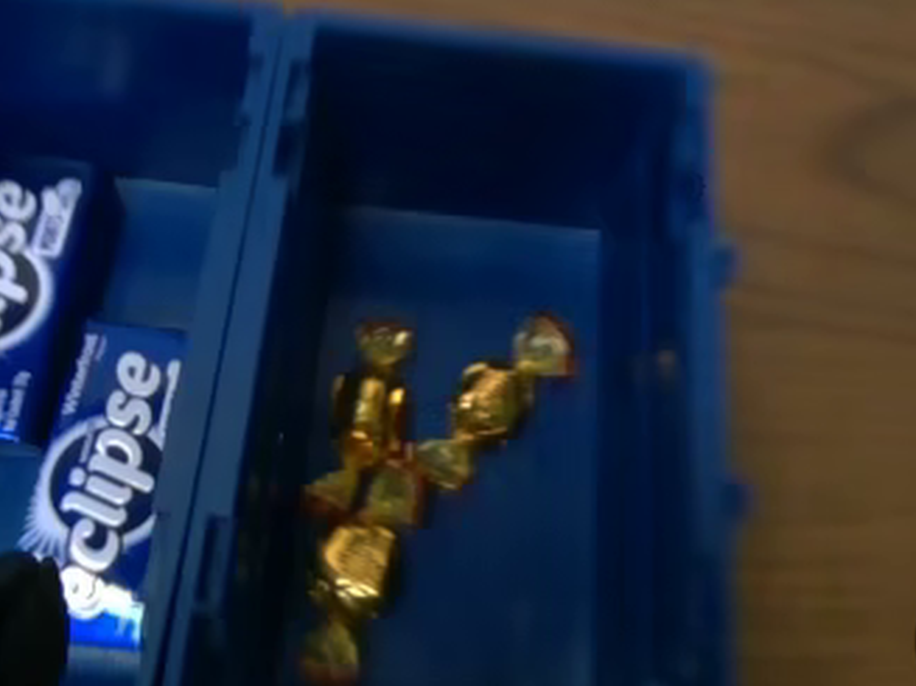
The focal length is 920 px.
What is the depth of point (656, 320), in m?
0.21
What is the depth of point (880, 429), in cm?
27.9
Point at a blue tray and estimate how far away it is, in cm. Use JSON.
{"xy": [486, 177], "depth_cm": 26.2}
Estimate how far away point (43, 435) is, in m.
0.23
